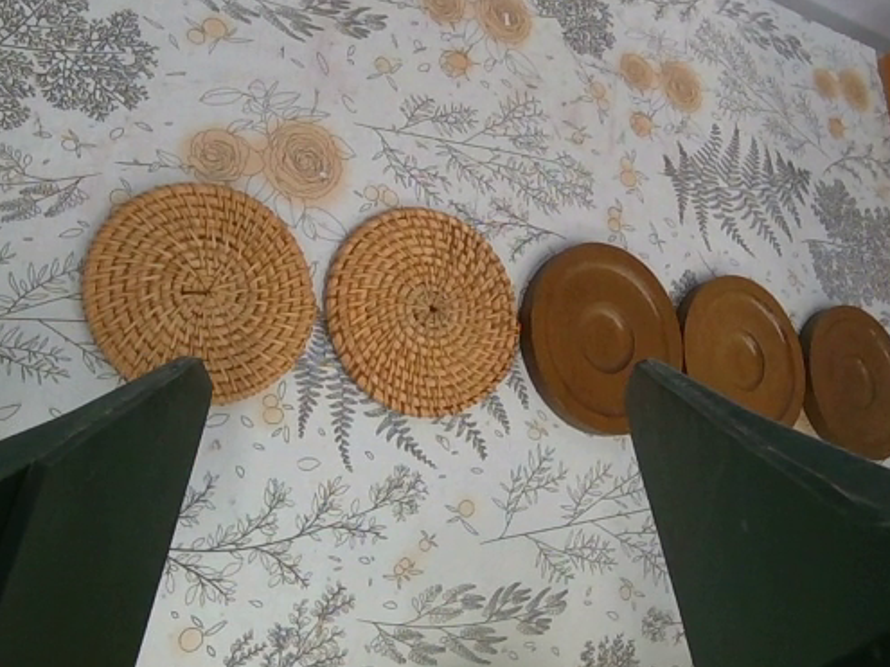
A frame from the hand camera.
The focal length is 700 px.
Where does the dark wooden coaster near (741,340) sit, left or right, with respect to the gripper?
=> My answer: right.
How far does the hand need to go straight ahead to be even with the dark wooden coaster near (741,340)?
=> Roughly 17.8 cm ahead of the tips.
